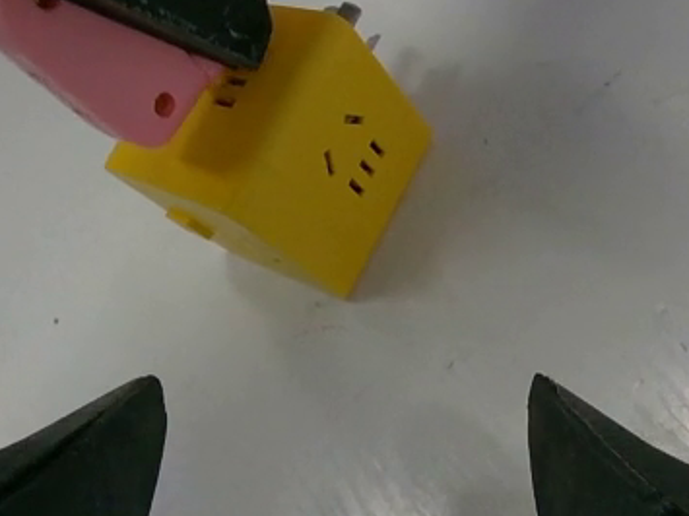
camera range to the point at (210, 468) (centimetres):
23.0
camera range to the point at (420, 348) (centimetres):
21.1
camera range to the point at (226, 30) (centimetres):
17.8
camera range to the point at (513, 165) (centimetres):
22.0
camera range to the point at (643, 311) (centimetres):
18.3
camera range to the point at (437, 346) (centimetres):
20.8
